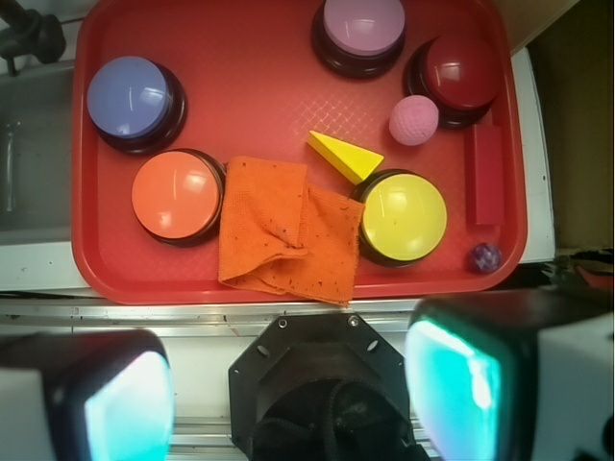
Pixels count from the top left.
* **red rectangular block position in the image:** (489, 173)
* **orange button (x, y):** (176, 195)
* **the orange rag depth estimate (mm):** 244
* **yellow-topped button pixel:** (405, 217)
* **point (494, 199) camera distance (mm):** 268
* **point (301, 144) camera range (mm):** 271
